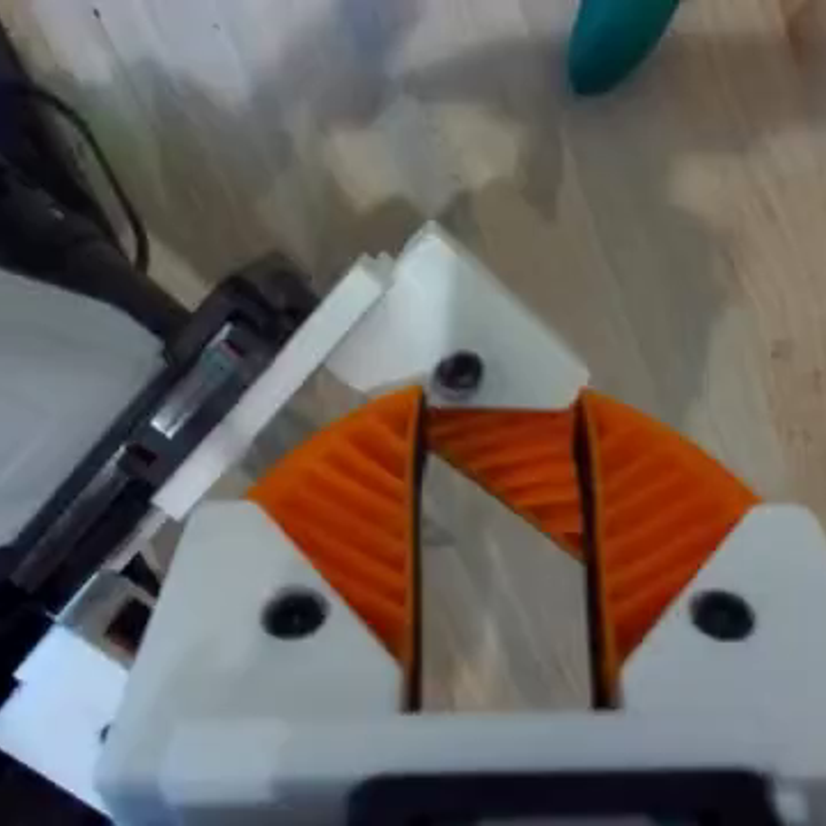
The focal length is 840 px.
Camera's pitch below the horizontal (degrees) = 67°
